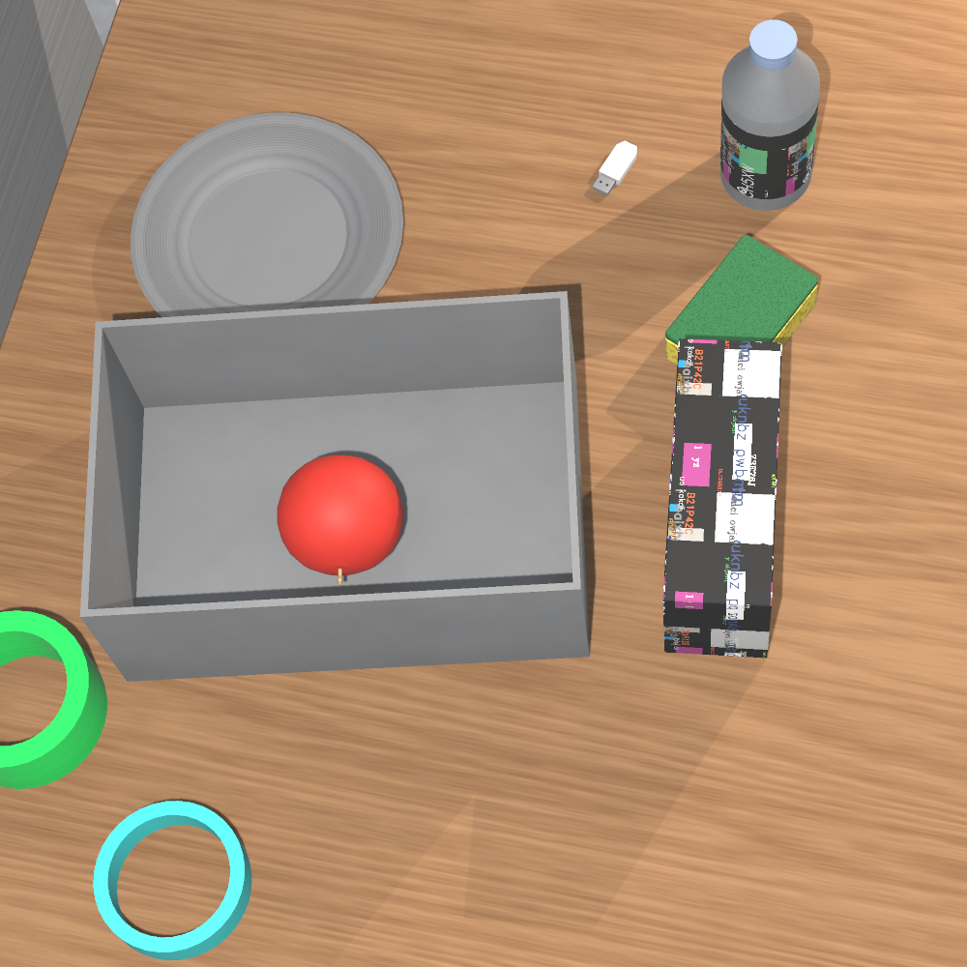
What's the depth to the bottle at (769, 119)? Approx. 4.7 ft.
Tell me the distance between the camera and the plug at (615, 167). Approx. 5.1 ft.
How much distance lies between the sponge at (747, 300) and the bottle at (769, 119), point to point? Approx. 0.4 ft.
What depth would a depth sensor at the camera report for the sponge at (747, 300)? Approx. 4.8 ft.
